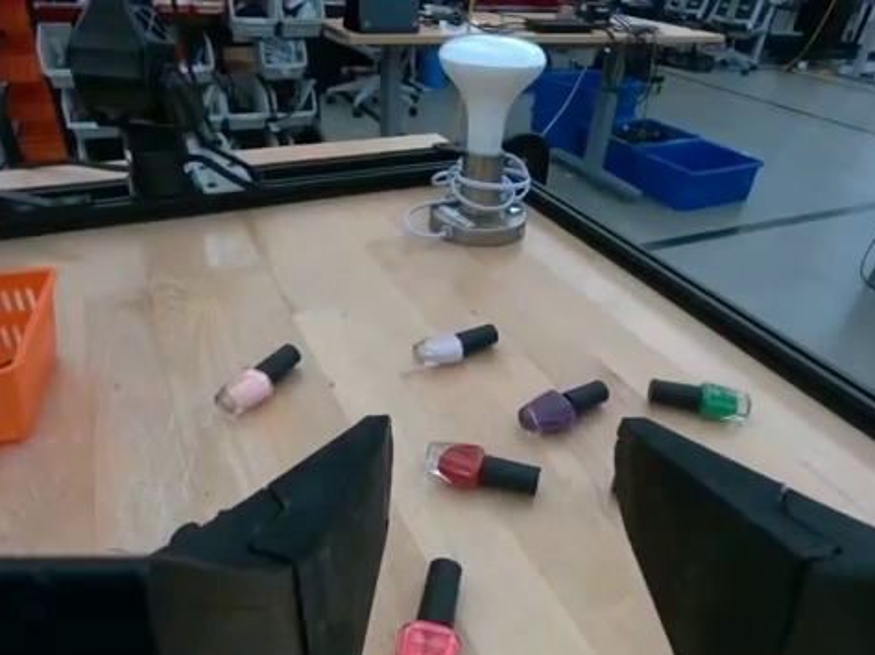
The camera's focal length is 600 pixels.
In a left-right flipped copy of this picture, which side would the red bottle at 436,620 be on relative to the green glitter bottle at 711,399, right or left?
Right.
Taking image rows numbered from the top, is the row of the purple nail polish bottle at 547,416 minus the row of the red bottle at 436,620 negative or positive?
Negative.
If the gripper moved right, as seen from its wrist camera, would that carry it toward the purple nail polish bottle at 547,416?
Yes.
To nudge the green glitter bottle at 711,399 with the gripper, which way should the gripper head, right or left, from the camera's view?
Right.
